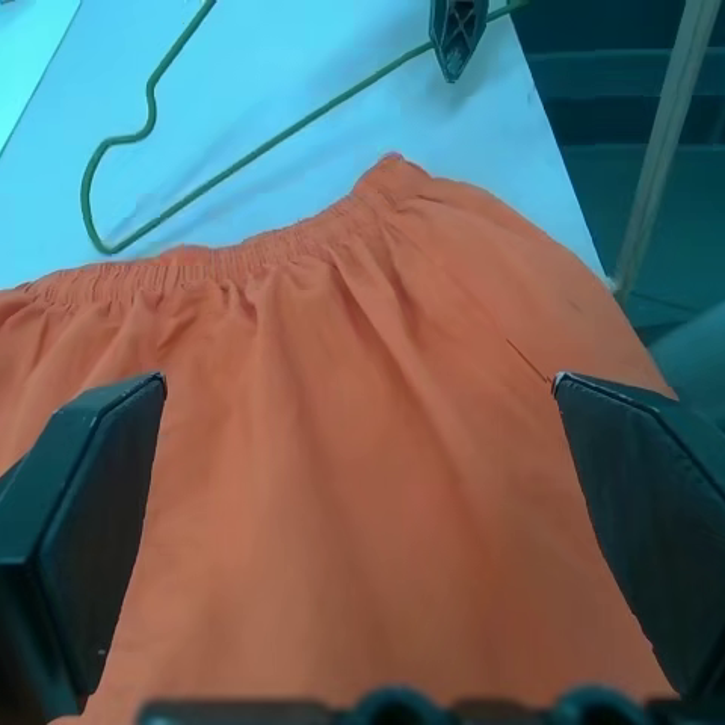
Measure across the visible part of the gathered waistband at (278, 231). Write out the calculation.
Real span ~ 17.9 cm
Edge pixels: (82, 301), (428, 179)
Span in pixels = sqrt((428 - 82)**2 + (301 - 179)**2) = 367 px
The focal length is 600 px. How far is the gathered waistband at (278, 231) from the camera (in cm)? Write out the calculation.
Depth = focal length * real span / span in pixels = 600 * 17.9 / 367 = 29.3 cm
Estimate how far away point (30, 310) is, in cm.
28.8
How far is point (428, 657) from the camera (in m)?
0.171
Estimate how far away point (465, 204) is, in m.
0.274
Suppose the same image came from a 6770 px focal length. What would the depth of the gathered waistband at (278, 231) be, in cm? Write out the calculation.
Depth = focal length * real span / span in pixels = 6770 * 17.9 / 367 = 330.2 cm
